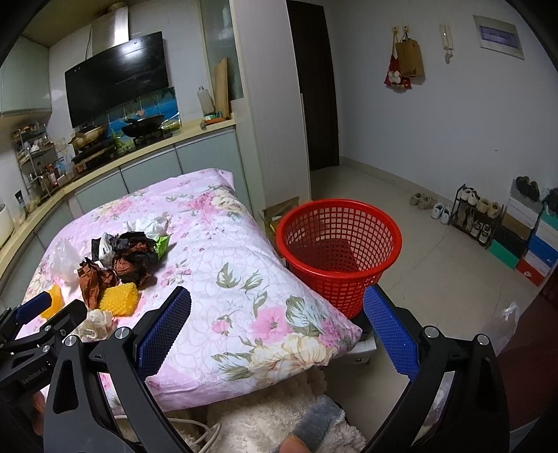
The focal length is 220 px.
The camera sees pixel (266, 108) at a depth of 98cm.
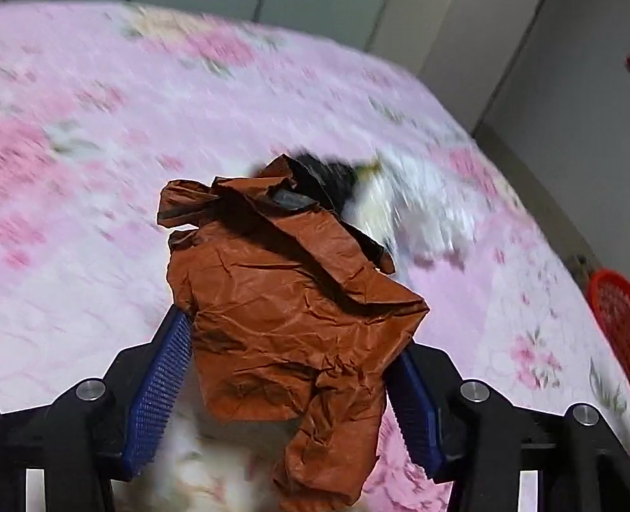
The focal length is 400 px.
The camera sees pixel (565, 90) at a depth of 182cm.
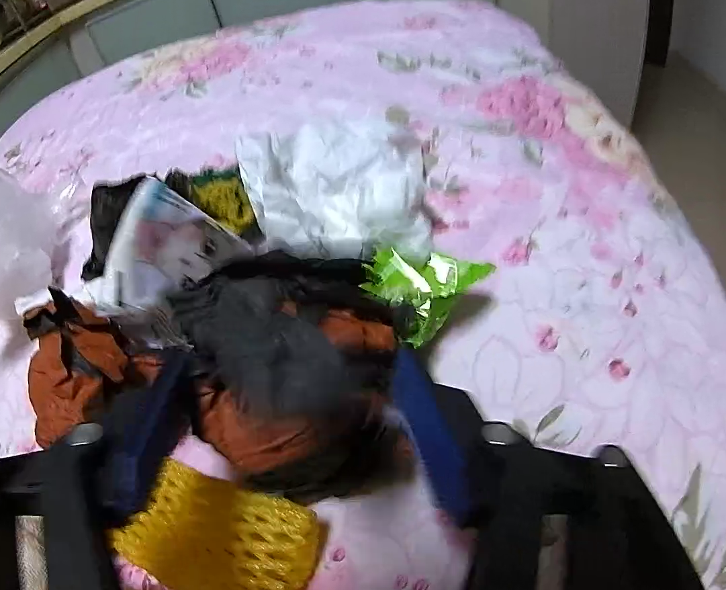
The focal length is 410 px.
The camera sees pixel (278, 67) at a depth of 31cm.
